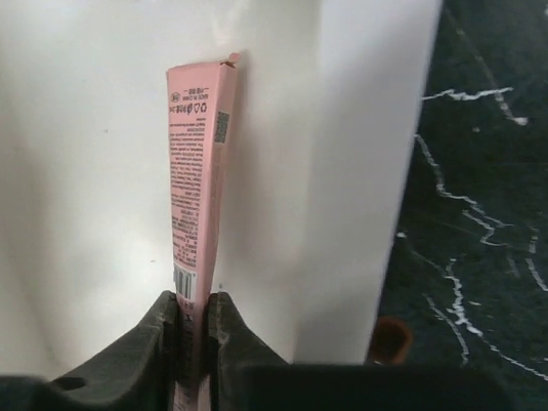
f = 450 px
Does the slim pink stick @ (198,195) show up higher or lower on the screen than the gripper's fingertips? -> higher
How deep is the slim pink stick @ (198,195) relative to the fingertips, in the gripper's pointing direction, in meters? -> 0.011m
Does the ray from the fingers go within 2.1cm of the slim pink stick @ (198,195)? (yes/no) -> no
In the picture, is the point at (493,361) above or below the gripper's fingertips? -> below
